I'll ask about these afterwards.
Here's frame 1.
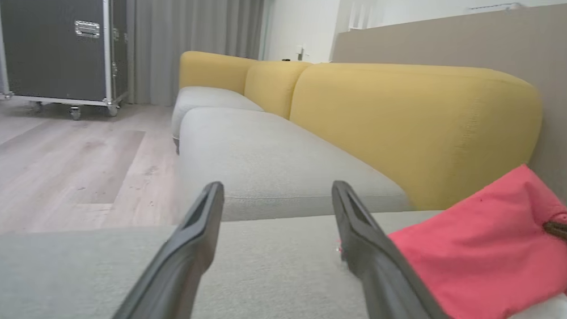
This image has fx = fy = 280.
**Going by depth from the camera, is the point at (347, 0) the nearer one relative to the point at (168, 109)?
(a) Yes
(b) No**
a

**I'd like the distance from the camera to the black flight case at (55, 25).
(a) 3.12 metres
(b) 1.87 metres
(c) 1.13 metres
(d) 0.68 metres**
b

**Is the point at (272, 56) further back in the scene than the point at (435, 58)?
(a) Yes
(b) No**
a

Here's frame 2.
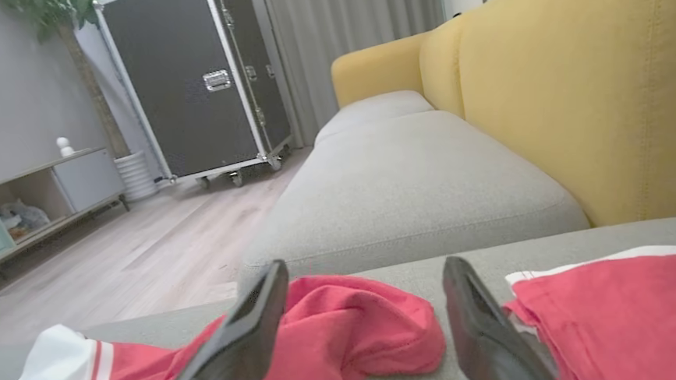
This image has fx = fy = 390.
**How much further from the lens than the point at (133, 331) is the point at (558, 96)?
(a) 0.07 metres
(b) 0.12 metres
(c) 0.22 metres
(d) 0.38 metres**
c

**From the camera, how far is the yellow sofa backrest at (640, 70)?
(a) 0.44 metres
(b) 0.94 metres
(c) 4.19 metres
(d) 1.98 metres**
a

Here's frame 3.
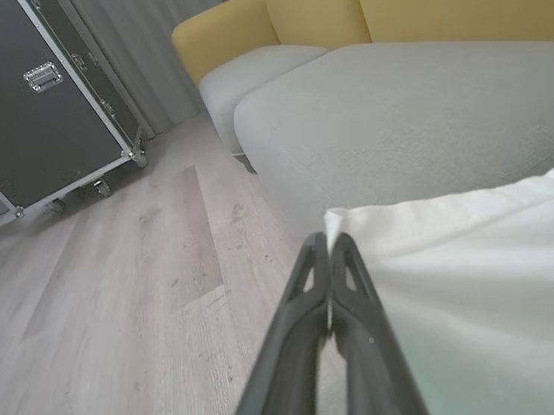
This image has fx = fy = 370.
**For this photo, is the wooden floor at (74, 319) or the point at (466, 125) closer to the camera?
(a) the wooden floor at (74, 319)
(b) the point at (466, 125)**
b

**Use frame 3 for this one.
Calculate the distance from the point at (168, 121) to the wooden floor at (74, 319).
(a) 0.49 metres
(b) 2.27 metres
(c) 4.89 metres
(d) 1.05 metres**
b

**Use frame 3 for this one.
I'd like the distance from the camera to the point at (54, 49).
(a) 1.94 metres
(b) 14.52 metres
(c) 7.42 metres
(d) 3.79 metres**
a

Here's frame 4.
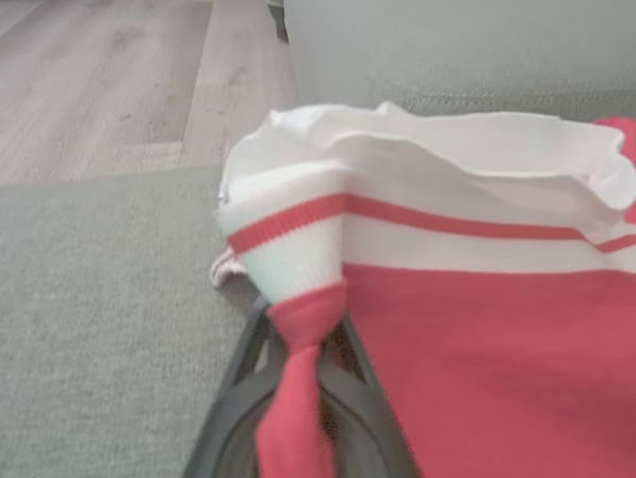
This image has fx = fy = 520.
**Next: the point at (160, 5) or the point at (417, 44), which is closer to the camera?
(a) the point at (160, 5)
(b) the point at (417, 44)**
b

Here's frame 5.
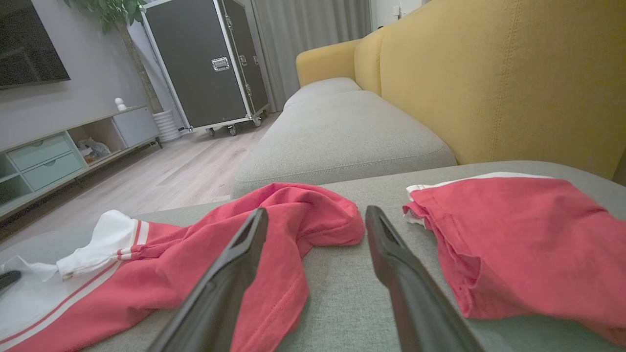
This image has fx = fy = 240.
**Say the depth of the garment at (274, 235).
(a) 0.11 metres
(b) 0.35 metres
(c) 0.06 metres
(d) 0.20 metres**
d

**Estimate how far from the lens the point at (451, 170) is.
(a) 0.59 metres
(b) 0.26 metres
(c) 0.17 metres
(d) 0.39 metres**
d

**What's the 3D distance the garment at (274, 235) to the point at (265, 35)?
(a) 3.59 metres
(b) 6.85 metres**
a

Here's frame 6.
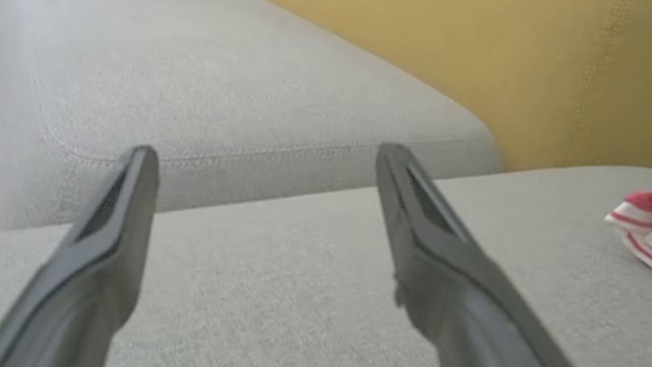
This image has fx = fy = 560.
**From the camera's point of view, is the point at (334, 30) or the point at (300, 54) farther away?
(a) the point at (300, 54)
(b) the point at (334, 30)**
b

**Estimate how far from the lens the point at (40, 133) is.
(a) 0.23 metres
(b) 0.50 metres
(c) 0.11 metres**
b

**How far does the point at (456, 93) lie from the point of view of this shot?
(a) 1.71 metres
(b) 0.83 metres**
b

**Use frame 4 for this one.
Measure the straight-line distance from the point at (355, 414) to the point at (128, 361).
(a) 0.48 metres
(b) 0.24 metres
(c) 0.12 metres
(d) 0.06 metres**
c

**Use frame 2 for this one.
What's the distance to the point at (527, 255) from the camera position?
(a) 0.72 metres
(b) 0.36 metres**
b

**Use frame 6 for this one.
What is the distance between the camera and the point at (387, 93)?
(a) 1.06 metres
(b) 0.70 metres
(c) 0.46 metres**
b

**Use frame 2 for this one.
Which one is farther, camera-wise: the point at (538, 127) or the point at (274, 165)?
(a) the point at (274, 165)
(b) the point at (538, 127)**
a

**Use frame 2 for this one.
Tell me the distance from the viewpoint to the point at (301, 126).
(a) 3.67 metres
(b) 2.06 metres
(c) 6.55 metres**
a

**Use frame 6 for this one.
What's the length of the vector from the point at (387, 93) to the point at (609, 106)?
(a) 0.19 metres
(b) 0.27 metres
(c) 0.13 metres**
b

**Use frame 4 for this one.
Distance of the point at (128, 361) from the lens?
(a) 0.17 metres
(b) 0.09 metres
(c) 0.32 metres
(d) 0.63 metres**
a

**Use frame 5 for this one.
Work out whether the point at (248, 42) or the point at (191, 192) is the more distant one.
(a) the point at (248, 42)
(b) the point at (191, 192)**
a

